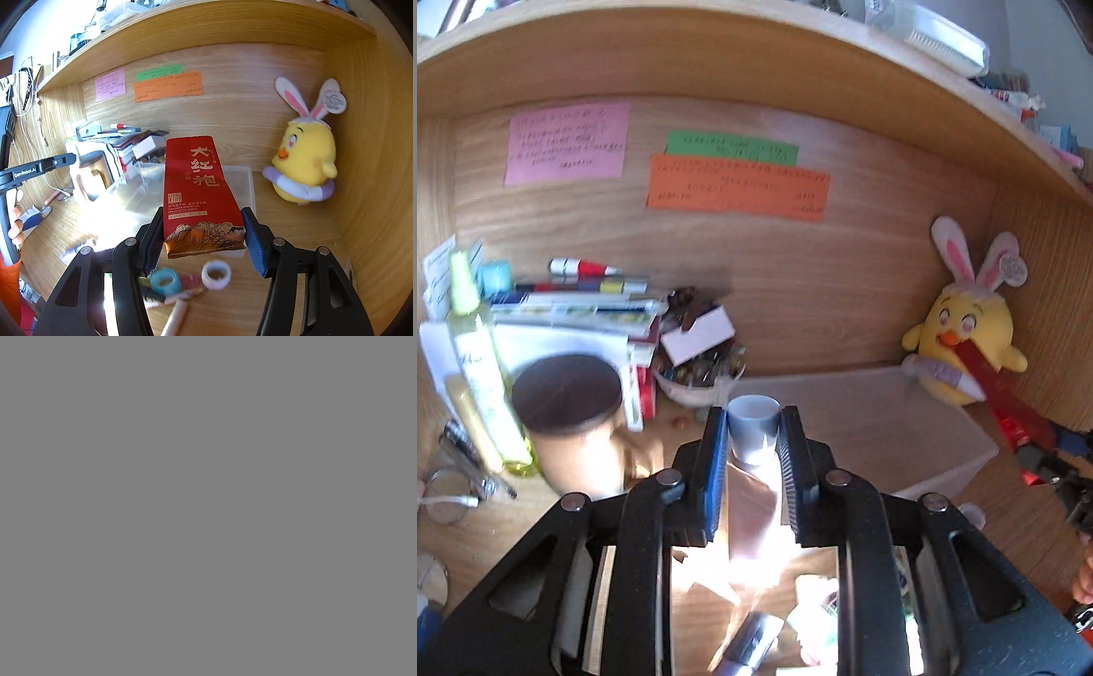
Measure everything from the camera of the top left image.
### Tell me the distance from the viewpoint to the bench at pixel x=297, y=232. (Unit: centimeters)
About 23.8 cm

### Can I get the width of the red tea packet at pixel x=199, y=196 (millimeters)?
About 52 mm

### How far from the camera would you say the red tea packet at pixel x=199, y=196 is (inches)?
About 4.6 in

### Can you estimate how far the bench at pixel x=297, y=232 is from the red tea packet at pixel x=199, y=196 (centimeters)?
About 22.8 cm

